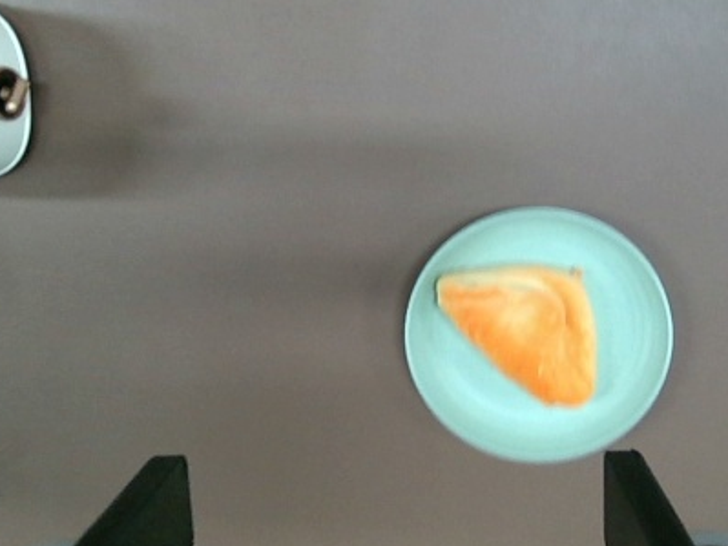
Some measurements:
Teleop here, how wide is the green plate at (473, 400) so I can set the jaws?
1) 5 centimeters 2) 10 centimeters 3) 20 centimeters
3

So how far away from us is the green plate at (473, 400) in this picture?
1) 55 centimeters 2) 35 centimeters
1

